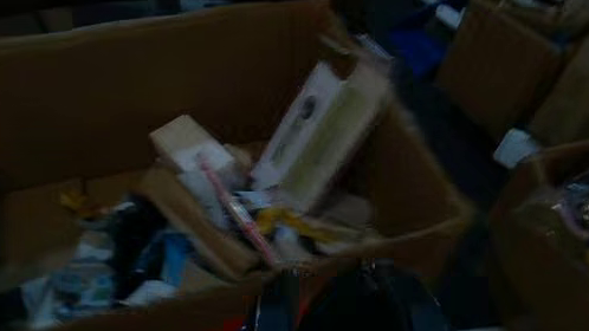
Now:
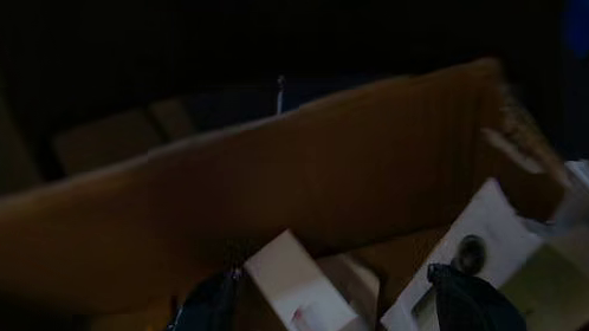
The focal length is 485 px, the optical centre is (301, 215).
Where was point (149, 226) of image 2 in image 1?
[83, 91]
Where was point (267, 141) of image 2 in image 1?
[181, 32]
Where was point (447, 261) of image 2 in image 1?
[294, 117]
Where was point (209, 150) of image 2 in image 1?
[139, 32]
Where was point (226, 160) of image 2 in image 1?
[150, 42]
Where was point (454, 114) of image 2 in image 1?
[304, 34]
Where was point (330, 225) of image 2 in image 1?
[218, 116]
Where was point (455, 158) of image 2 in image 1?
[305, 72]
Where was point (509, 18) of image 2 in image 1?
out of view
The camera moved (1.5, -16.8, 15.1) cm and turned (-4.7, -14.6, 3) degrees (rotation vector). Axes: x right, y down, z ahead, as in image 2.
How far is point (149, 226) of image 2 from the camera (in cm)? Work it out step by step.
Match in image 1: (83, 91)
Lens distortion: small
Corrected for the turn = (83, 91) rotated by (4.7, 14.6, -3) degrees = (209, 67)
Parallax in y = 67 − 226 = -159 px
Pixels from centre = 67 − 215 = -148 px
Depth = (focal length × move down − pixels from centre × move ahead) / parallax = (485 × (-16.8) − (-148) × 15.1) / (-159) = (-8148 − (-2234.8)) / (-159) = -5913.2 / (-159) = 37.2 cm
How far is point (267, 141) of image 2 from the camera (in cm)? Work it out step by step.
Match in image 1: (181, 32)
Lens distortion: small
Corrected for the turn = (181, 32) rotated by (4.7, 14.6, -3) degrees = (295, -5)
Parallax in y = -5 − 141 = -146 px
Pixels from centre = -5 − 215 = -220 px
Depth = (focal length × move down − pixels from centre × move ahead) / parallax = (485 × (-16.8) − (-220) × 15.1) / (-146) = (-8148 − (-3322)) / (-146) = -4826 / (-146) = 33.1 cm
